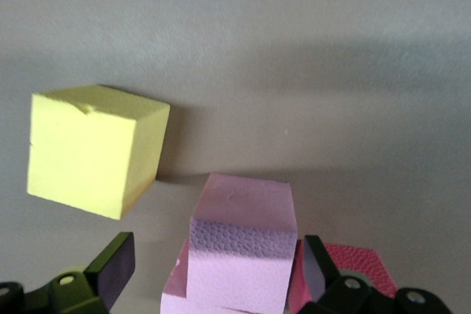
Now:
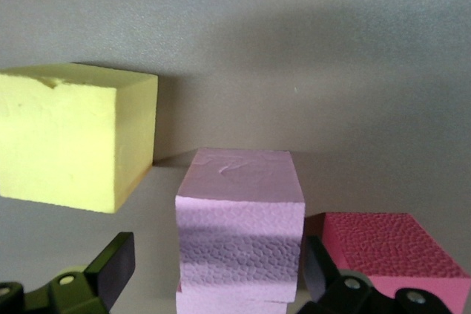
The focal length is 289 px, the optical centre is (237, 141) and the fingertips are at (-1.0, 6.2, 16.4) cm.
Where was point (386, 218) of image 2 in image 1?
[353, 252]
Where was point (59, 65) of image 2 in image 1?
[90, 88]
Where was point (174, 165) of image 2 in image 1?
[175, 181]
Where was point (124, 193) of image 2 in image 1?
[129, 202]
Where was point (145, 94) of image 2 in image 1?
[158, 122]
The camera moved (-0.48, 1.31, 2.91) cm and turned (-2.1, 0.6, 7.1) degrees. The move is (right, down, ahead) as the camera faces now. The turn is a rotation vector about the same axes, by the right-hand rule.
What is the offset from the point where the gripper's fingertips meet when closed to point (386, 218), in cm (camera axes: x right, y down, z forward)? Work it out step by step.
Same point in image 1: (353, 252)
Lens distortion: small
Without the rotation = (353, 252) rotated by (2.1, -0.6, -7.1) degrees = (360, 225)
Disparity in x = 360 - 386 = -26 px
Pixels from centre = 360 - 237 = 123 px
Depth = (focal length * move right - pixels from centre * move ahead) / disparity = (289 * (-0.48) - 123 * 2.91) / (-26) = (-138.72 - 357.93) / (-26) = -496.65 / (-26) = 19.1 cm
Right of the camera ≈ 10.0 cm
Down from the camera ≈ 5.2 cm
From the fingertips = (right, down, depth) - fingertips = (10.0, 5.2, 19.1) - (-1.0, 6.2, 16.4) = (11.0, -1.0, 2.7) cm
Would the fingertips close on that exact spot? no
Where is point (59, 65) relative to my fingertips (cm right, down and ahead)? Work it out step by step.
Same point in image 1: (90, 88)
Lens distortion: small
Without the rotation = (90, 88) rotated by (2.1, -0.6, -7.1) degrees = (79, 96)
Disparity in y = 96 - 65 = 31 px
Pixels from centre = 96 - 141 = -45 px
Depth = (focal length * move down - pixels from centre * move ahead) / disparity = (289 * 1.31 - (-45) * 2.91) / 31 = (378.59 - (-130.95)) / 31 = 509.54 / 31 = 16.4 cm
Right of the camera = (x - centre x) * depth / focal length = (59 - 237) * 16.4 / 289 = -10.1 cm
Down from the camera = (y - centre y) * depth / focal length = (65 - 141) * 16.4 / 289 = -4.3 cm
From the fingertips = (right, down, depth) - fingertips = (-10.1, -4.3, 16.4) - (-1.0, 6.2, 16.4) = (-9.1, -10.5, 0.0) cm
Would the fingertips close on that exact spot? no
